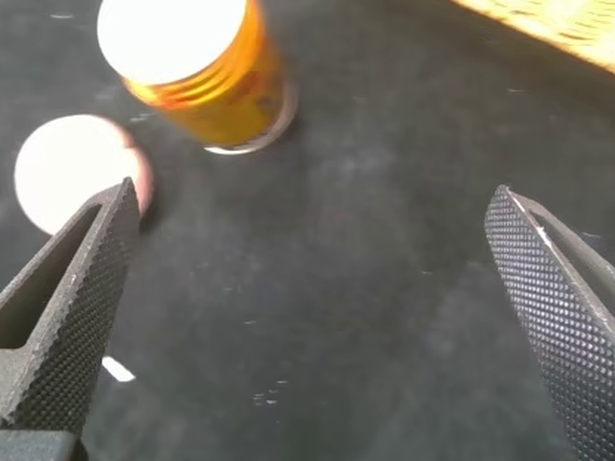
**What is the depth value of the spot at 498,209? A rough figure will do.**
123 millimeters

**What is the depth value of the spot at 602,393? A rough figure will do.**
83 millimeters

**What is the depth value of the spot at 263,299? A rough figure will do.**
258 millimeters

**What is the depth value of the spot at 534,12? A rough figure will do.**
237 millimeters

**What is the depth value of the spot at 293,458? A rough figure will do.**
244 millimeters

**What is the depth value of the spot at 119,15? A rough figure will do.**
193 millimeters

**Say the depth of the spot at 237,102. A rough figure will do.**
214 millimeters

**What is the Euclidean distance between the spot at 119,15 and the spot at 498,209? A rough figure will do.**
167 millimeters

